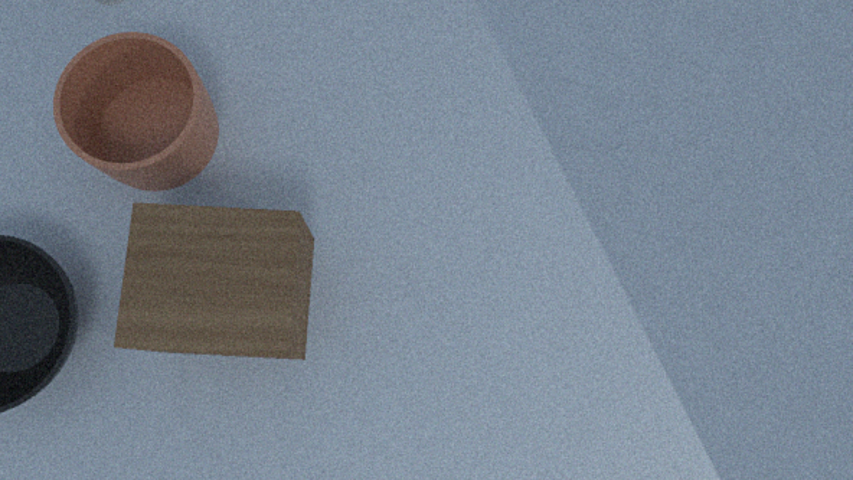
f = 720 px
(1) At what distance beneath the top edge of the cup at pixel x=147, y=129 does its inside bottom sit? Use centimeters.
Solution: 5.5 cm
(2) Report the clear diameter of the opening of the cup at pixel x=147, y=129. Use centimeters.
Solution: 7.8 cm
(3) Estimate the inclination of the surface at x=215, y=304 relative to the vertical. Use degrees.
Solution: 90°
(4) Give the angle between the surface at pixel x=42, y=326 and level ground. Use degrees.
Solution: 0°
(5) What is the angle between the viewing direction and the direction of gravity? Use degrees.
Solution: 11°
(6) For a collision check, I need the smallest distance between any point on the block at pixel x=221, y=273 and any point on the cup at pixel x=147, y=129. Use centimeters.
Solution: 2.6 cm
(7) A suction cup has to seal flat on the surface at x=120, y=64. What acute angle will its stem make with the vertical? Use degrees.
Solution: 88°
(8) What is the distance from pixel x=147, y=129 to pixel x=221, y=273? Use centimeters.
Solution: 14.8 cm
